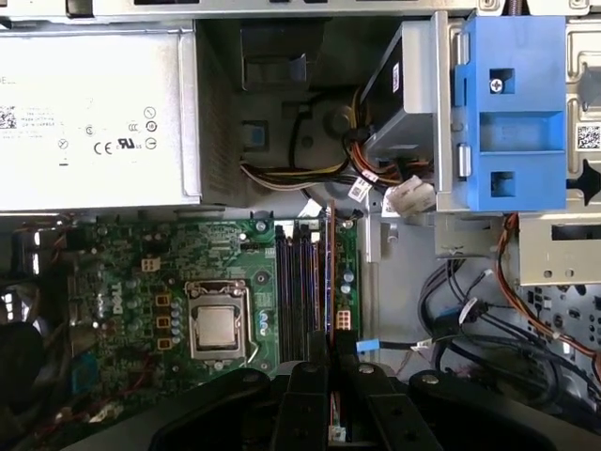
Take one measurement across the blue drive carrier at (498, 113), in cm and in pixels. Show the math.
True size: about 4.2 cm
Edges: (460, 114), (565, 113)
Size in pixels = sqrt((565 - 460)^2 + (114 - 113)^2) = 105 px
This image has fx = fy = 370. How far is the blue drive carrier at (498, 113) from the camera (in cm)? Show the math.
Distance = focal length * true size / size in pixels = 370 * 4.2 / 105 = 14.8 cm
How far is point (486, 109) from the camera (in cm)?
15.5
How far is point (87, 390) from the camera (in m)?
0.310
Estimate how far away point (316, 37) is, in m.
0.165
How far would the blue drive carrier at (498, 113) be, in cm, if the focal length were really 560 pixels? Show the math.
Distance = focal length * true size / size in pixels = 560 * 4.2 / 105 = 22.4 cm
